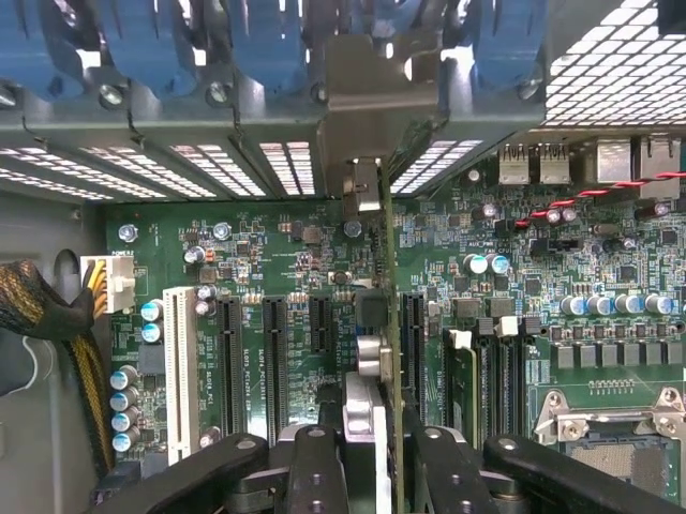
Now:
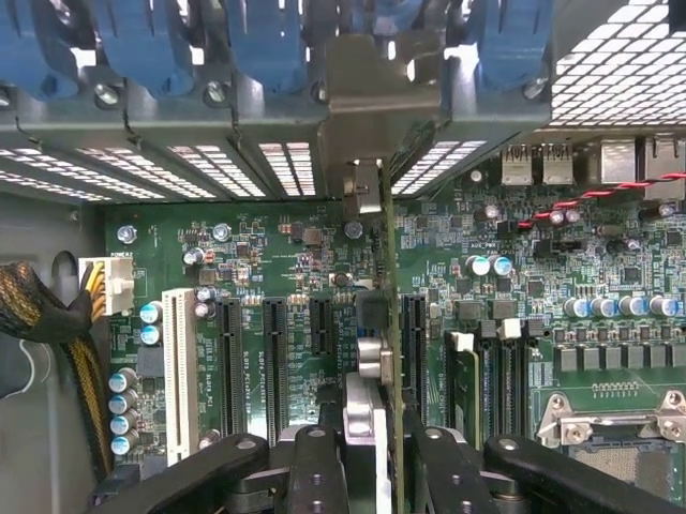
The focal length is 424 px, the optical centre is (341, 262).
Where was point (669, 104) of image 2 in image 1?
[663, 104]
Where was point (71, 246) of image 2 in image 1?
[72, 245]
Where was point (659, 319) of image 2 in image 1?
[655, 317]
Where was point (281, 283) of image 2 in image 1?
[281, 281]
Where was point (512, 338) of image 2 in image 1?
[510, 336]
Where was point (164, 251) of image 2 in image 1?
[165, 249]
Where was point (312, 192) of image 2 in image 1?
[311, 191]
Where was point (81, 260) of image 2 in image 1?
[83, 259]
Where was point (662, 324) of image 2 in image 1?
[658, 322]
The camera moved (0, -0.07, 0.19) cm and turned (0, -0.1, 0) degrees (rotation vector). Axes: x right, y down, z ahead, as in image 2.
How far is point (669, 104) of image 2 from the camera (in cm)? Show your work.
Same point in image 1: (663, 104)
Lens distortion: small
Corrected for the turn = (663, 104) rotated by (0, 0.1, 0) degrees = (664, 104)
Shift in x = 664 − 669 = -5 px, too small to triangulate
Estimated depth ≈ 13.5 cm
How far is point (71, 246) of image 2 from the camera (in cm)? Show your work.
Same point in image 1: (72, 245)
Lens distortion: small
Corrected for the turn = (72, 245) rotated by (0, 0.1, 0) degrees = (73, 245)
Shift in x = 73 − 71 = 2 px, too small to triangulate
Estimated depth ≈ 17.3 cm
